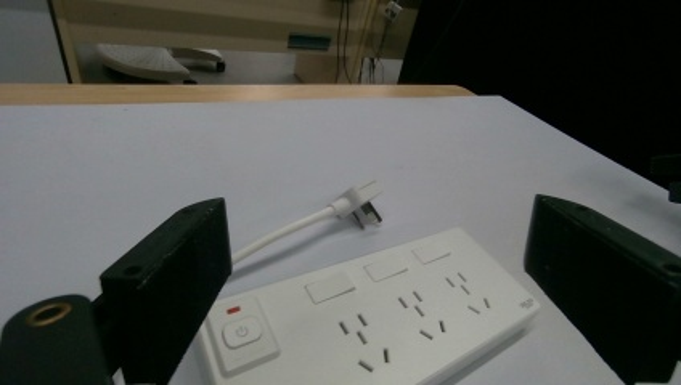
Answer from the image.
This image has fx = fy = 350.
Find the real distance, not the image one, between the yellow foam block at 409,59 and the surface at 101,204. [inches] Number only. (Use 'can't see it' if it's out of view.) can't see it
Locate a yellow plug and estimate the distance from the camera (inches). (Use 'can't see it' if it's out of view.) can't see it
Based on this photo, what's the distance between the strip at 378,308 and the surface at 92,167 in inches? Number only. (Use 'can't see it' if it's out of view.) 9.8
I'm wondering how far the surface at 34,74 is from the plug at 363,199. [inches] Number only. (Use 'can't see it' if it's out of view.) 56.8
